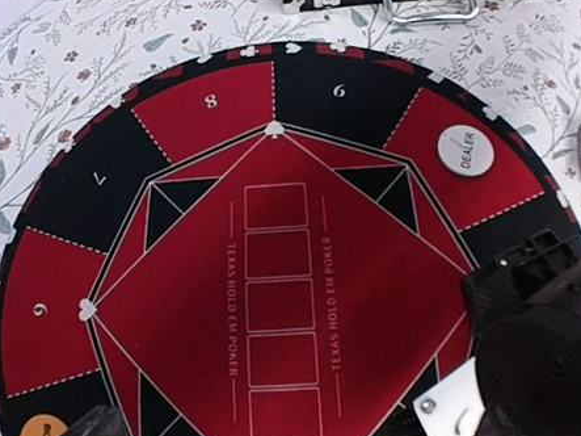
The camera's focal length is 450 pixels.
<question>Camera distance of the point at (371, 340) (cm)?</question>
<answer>28.5</answer>
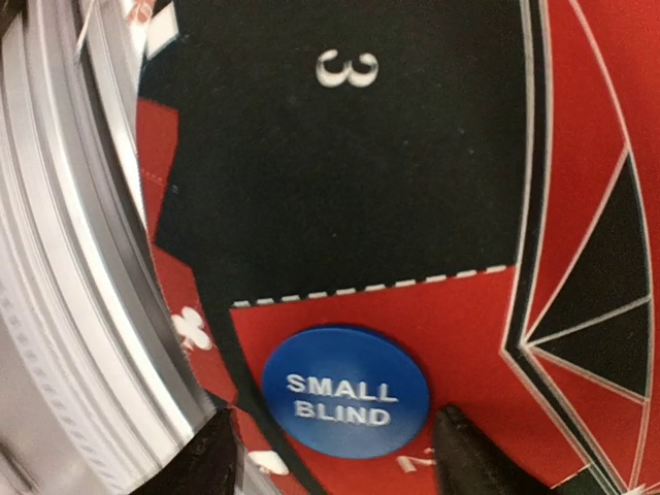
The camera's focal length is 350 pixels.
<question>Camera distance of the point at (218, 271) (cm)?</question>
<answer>9.6</answer>
